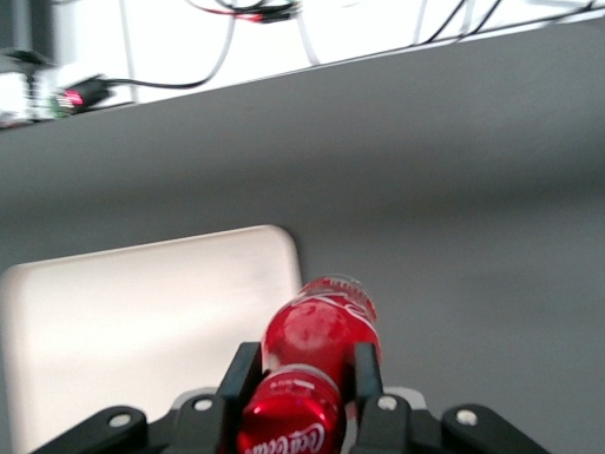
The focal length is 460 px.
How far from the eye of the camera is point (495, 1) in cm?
50.0

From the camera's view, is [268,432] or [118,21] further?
[118,21]

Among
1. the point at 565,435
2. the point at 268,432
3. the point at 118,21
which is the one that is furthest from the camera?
the point at 118,21

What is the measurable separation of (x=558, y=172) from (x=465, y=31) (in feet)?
0.635

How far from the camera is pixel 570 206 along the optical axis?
0.480m

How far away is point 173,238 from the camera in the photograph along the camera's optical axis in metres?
0.569

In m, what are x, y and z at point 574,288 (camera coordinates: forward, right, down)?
(0.477, 0.297, 0.067)

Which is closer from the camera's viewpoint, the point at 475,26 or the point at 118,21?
the point at 475,26

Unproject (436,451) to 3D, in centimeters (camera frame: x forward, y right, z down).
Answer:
(9.7, 2.9, 4.8)

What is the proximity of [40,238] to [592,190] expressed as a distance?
67.0 cm

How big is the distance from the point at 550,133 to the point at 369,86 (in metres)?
0.209

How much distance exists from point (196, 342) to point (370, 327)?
421 millimetres

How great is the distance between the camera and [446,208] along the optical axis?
1.659 ft

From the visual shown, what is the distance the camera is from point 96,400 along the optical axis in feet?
1.916

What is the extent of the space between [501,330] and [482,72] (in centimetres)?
29.1

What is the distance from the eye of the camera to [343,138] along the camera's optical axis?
1.736 ft

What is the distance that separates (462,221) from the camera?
1.646 feet

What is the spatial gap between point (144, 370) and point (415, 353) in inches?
12.93

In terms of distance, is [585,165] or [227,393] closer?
[227,393]

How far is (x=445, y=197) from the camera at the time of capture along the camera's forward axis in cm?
50.6

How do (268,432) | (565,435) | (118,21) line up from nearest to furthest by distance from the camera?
(268,432), (565,435), (118,21)

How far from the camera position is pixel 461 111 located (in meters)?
0.503

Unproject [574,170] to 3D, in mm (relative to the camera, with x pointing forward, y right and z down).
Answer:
(480, 300, -62)
